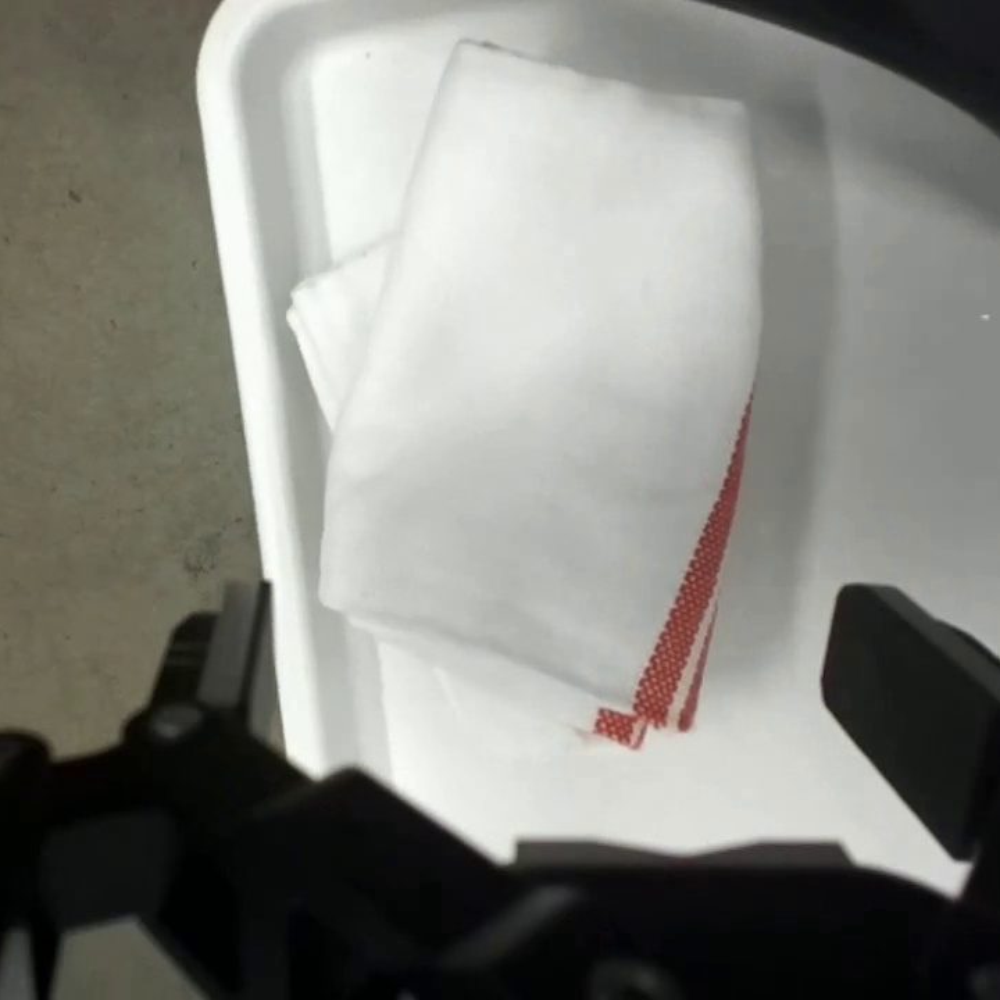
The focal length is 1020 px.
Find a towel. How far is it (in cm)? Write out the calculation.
Pixel: (553, 374)
Edges: (460, 679), (578, 73)
Apparent size = sqrt((578 - 460)^2 + (679 - 73)^2) = 617 px
Real size: about 14.1 cm
Distance = focal length * real size / apparent size = 1020 * 14.1 / 617 = 23.3 cm
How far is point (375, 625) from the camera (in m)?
0.25
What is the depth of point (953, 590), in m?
0.27
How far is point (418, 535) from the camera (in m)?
0.24
